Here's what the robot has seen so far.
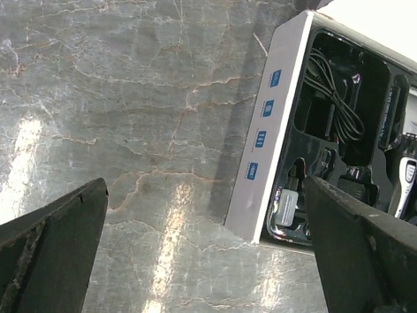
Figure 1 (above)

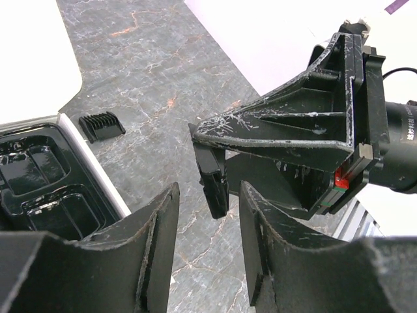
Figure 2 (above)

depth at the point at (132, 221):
9.1 cm
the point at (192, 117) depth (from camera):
45.8 cm
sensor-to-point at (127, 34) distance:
48.3 cm
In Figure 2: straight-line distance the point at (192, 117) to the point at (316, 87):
31.5 cm
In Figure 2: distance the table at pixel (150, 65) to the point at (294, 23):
33.3 cm
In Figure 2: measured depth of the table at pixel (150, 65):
47.2 cm
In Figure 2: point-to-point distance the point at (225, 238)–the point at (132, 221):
28.8 cm
